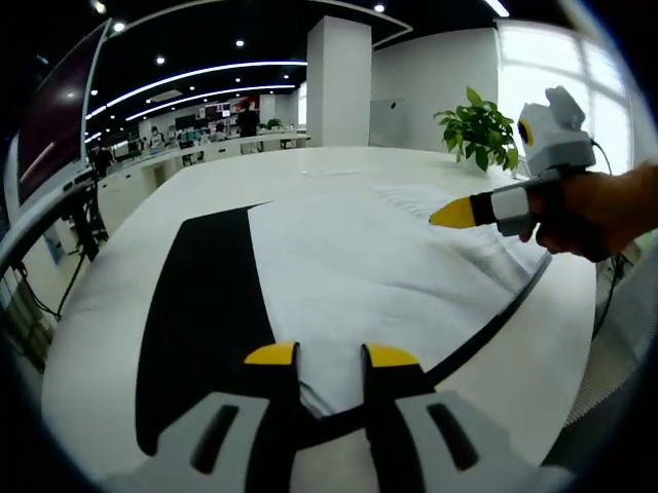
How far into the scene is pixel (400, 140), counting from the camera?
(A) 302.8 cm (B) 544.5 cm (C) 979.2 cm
(A) 302.8 cm

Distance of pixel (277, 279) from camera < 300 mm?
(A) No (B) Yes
(B) Yes

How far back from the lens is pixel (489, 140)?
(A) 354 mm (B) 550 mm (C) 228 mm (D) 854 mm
(B) 550 mm

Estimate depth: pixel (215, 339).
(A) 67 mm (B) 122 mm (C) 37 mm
(B) 122 mm

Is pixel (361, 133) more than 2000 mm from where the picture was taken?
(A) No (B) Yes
(B) Yes

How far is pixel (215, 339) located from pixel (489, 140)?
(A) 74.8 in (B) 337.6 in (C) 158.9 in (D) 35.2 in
(D) 35.2 in

